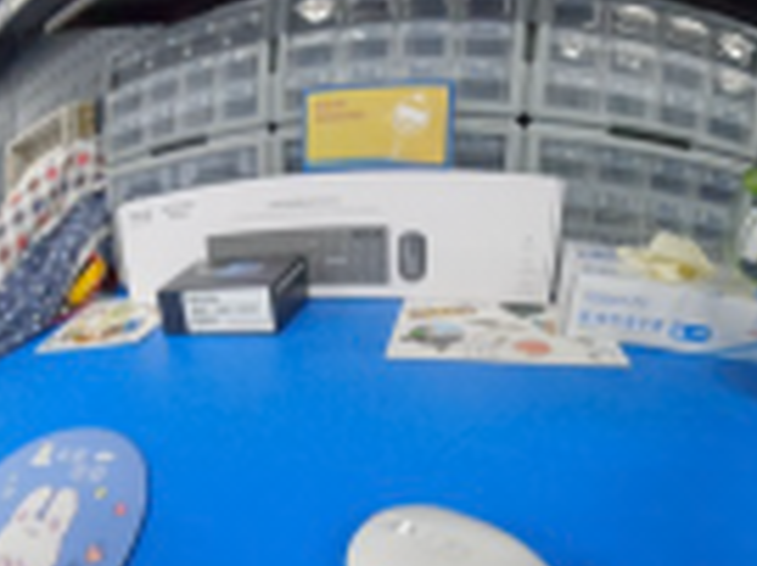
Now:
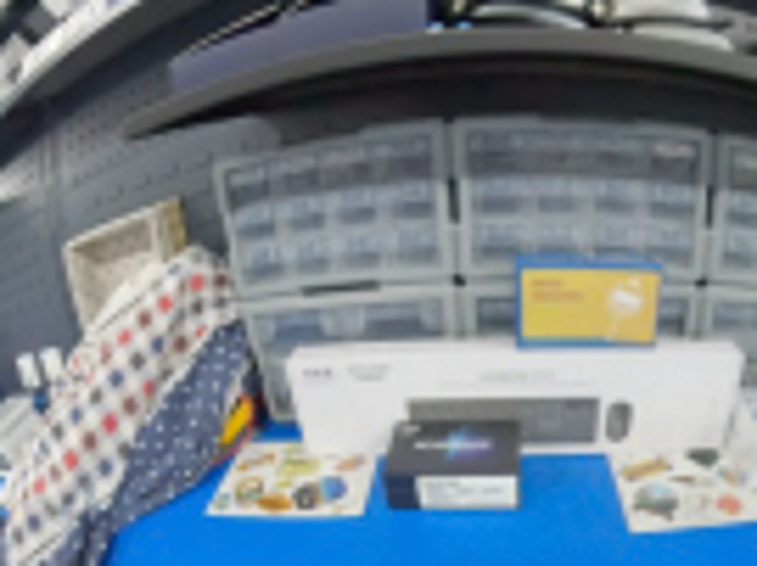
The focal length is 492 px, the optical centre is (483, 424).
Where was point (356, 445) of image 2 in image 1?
hidden
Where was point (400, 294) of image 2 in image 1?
[224, 145]
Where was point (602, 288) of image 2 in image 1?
[386, 105]
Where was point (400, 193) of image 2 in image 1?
[234, 55]
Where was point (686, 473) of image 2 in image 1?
[490, 317]
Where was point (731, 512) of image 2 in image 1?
[532, 354]
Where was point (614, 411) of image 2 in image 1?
[406, 244]
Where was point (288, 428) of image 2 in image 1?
[130, 290]
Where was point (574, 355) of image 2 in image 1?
[359, 178]
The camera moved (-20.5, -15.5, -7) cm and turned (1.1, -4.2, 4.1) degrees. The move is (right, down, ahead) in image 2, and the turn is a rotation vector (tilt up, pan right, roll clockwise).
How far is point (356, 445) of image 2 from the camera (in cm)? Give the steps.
Match in image 1: hidden, so can't triangulate
Depth by eye ≈ 59.6 cm
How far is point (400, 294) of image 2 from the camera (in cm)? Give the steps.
Match in image 1: (224, 145)
Lens distortion: too large to triangulate
Depth by eye ≈ 55.4 cm
